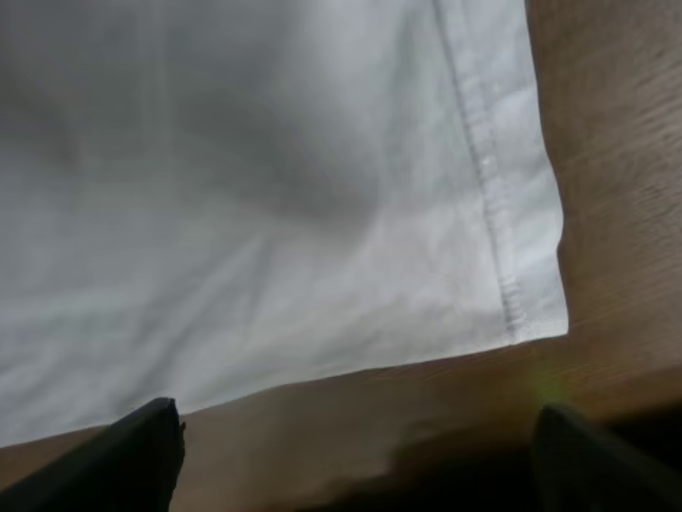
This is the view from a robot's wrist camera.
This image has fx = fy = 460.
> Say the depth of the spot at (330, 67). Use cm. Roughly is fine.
12 cm
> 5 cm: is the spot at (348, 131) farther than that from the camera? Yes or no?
Yes
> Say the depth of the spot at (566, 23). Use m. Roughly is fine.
0.11 m
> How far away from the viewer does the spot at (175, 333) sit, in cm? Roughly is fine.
19 cm
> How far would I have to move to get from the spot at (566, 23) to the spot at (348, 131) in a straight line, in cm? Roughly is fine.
6 cm
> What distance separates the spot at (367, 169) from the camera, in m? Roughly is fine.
0.14 m
